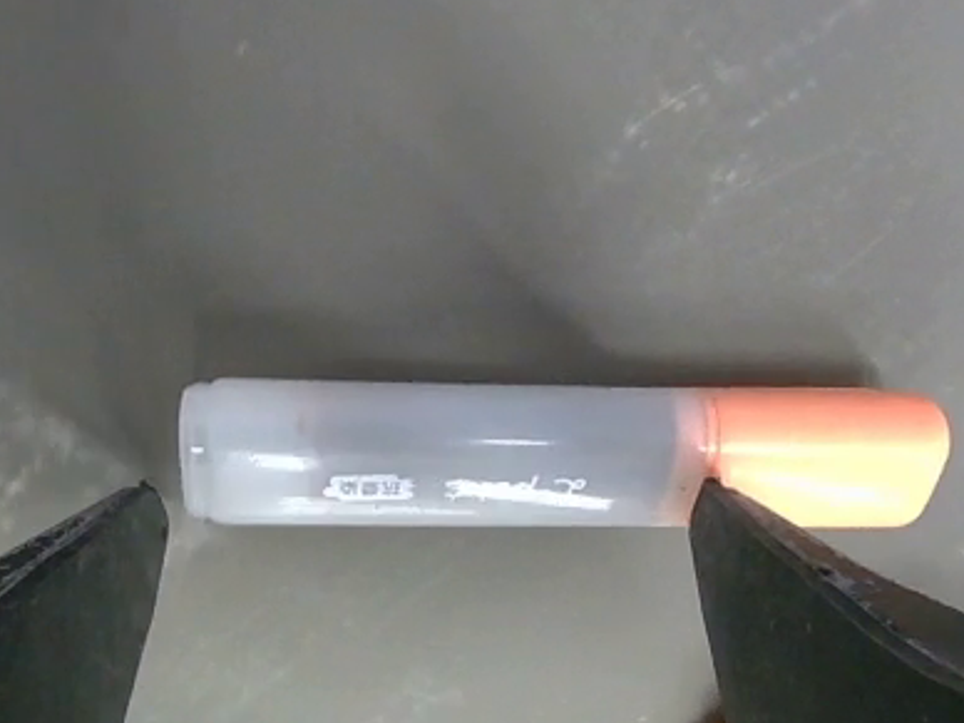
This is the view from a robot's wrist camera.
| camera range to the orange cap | 15 cm |
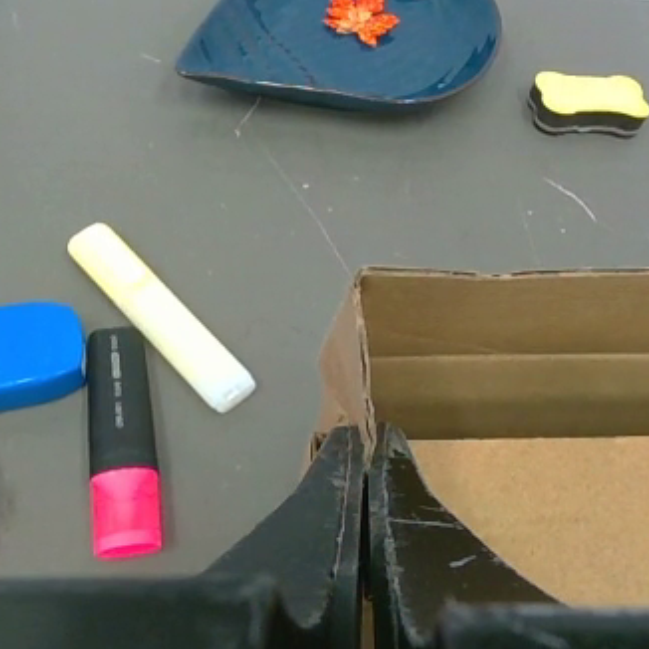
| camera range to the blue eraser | 33 cm |
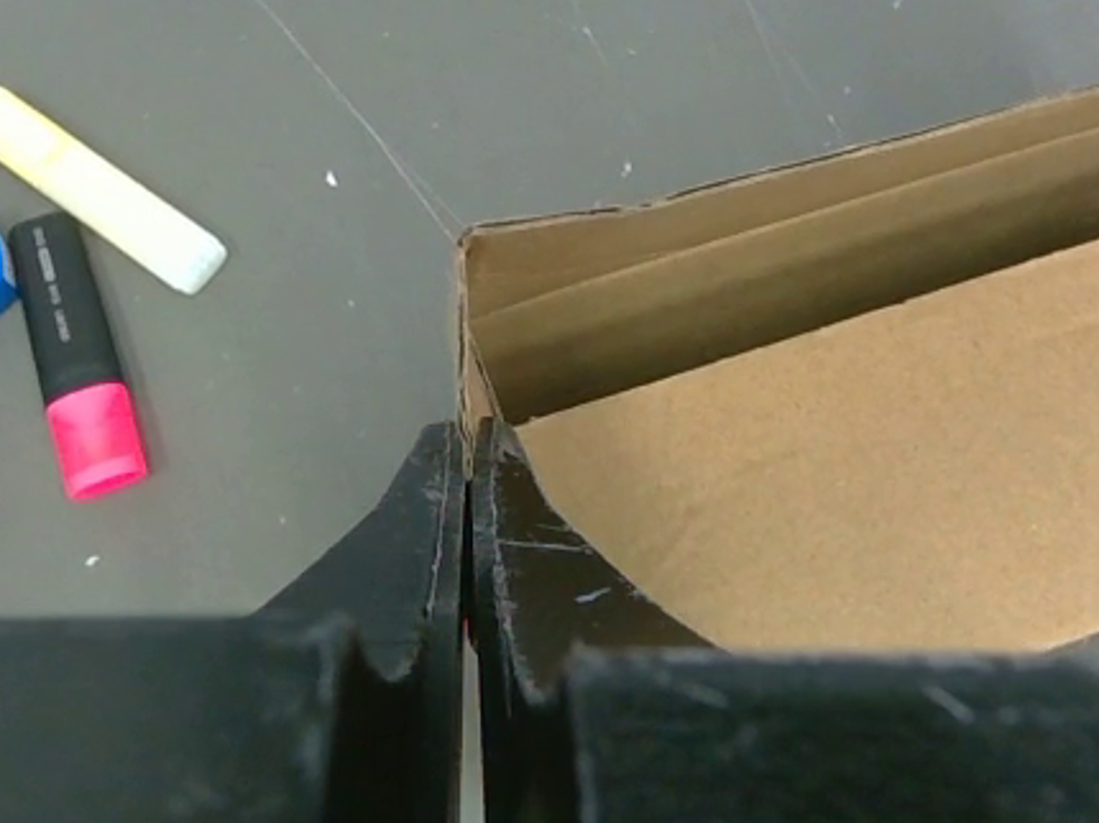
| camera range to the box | 17 cm |
